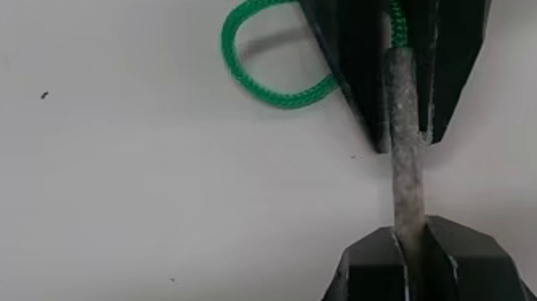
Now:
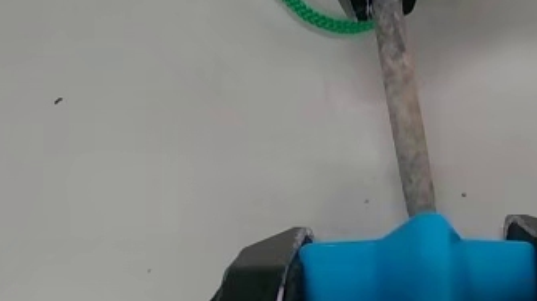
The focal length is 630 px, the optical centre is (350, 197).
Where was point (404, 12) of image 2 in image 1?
moved
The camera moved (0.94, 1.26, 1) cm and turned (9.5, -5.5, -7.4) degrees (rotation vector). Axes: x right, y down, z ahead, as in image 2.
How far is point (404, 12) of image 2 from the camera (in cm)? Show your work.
In image 1: it moved, so can't triangulate
Depth ≈ 10.4 cm
